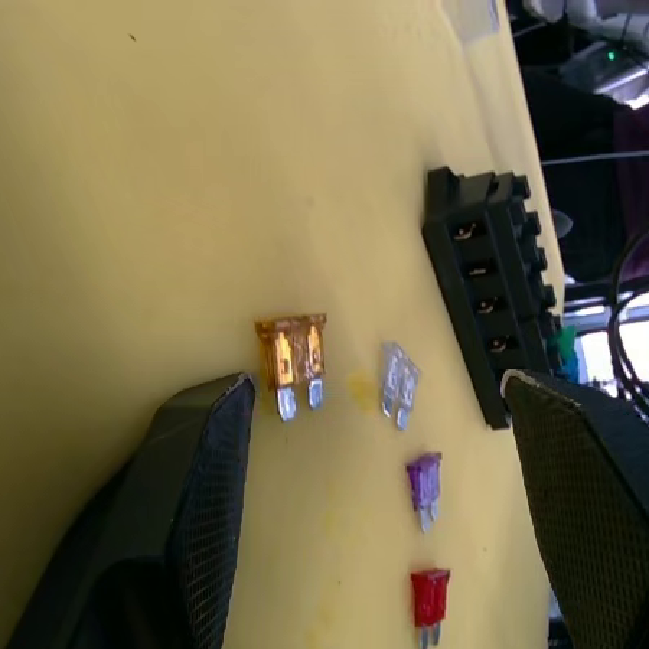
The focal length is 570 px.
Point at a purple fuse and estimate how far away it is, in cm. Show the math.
Pixel: (423, 472)
Edge pixels: (424, 455), (424, 531)
Size in the image = 531 - 455 = 76 px
Physical size: about 2.1 cm
Distance from the camera = focal length * physical size / size in the image = 570 * 2.1 / 76 = 15.8 cm
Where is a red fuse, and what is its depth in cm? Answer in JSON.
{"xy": [430, 583], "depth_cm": 14.5}
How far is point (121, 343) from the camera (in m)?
0.077
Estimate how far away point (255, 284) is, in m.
0.102
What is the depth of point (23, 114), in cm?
6.7
